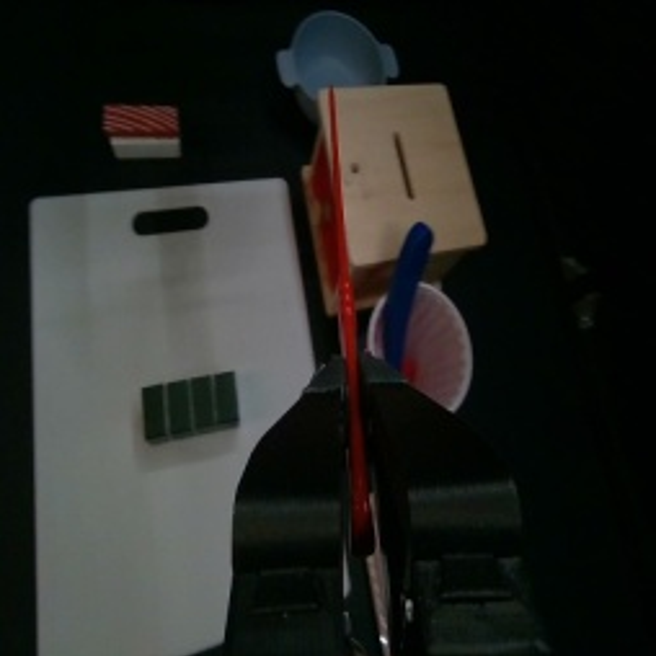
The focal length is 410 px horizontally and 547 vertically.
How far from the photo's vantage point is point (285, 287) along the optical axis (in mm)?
470

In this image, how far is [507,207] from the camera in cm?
57.9

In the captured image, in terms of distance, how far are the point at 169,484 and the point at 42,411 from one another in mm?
129

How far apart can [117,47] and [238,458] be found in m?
0.396

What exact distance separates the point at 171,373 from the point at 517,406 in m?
0.416

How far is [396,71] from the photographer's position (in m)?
0.531

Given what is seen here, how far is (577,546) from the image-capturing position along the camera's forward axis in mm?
485

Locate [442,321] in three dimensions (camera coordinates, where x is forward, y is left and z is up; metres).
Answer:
(0.413, -0.118, 0.005)

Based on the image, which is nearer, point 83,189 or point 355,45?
point 83,189

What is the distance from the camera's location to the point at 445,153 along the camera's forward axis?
0.435 metres

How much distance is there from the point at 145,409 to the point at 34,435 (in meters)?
0.107

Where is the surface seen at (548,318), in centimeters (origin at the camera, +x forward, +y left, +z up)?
(55.3, -30.5, 0.9)

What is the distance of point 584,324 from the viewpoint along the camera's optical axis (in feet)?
1.807

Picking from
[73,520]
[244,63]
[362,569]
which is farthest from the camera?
[244,63]

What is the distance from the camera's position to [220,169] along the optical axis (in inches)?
19.03

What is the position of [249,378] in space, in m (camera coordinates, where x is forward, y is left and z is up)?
(0.437, 0.085, -0.041)

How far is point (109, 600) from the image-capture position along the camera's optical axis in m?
0.362

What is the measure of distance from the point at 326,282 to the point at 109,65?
1.061 feet

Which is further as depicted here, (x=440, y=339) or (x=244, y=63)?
(x=244, y=63)

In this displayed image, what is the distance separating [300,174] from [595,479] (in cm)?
47.7

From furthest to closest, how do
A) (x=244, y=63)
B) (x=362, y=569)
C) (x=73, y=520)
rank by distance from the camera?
(x=244, y=63) → (x=362, y=569) → (x=73, y=520)

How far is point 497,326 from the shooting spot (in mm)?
530

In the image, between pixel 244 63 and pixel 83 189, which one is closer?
pixel 83 189
